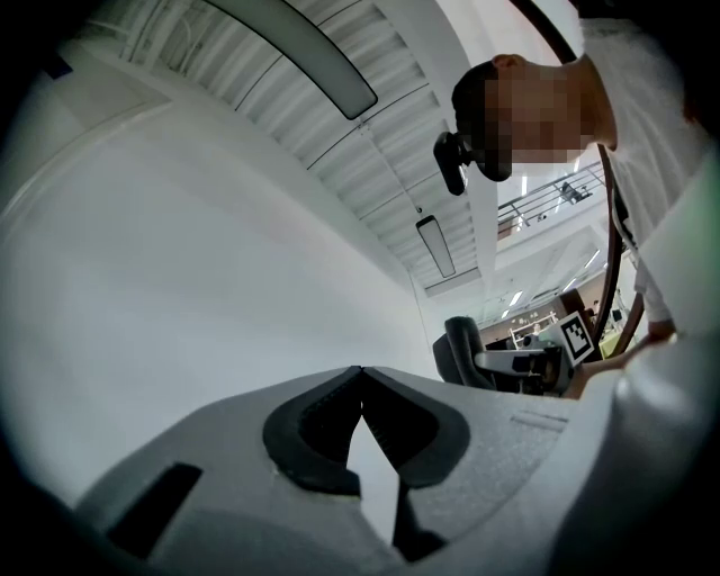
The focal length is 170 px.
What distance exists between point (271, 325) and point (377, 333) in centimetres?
70.5

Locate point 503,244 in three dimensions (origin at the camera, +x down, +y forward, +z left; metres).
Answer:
(-0.713, 2.365, -2.432)

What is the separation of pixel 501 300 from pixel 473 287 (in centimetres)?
214.4

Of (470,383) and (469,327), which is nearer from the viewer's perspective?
(470,383)

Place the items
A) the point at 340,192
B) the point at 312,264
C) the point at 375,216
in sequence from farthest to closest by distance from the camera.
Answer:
the point at 375,216
the point at 340,192
the point at 312,264

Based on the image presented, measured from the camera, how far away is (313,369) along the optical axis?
1.877 feet

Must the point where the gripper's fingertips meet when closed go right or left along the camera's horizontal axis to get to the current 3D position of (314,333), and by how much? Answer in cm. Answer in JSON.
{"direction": "left", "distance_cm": 19.3}

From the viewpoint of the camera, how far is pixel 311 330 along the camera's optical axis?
636 millimetres

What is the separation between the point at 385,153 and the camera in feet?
3.736

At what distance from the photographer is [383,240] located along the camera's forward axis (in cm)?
199.2

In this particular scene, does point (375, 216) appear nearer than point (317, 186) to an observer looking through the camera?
No

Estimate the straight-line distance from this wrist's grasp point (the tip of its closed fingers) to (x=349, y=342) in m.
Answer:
0.729

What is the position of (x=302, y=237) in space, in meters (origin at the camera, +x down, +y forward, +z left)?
(-0.238, 0.794, 0.291)

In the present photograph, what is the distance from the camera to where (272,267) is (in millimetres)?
588

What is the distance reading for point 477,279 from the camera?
2979 millimetres

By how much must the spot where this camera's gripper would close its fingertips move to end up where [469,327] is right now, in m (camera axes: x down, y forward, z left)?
(0.002, 0.088, -0.135)

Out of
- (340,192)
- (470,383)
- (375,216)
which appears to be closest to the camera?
(470,383)

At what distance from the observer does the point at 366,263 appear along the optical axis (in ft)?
4.380

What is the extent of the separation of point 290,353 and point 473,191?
204.8 cm

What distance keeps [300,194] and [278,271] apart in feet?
1.988

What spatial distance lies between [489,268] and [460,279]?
1.967ft

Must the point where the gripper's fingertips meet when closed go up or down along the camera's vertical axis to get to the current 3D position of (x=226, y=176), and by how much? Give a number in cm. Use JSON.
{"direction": "up", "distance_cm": 49.9}

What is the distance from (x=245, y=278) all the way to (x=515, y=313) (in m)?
8.577

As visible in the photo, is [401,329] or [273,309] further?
[401,329]

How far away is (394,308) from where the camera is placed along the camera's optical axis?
4.832ft

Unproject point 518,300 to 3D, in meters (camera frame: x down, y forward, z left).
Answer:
(0.492, 4.472, -5.235)

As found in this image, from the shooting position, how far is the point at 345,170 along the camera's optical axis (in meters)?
1.234
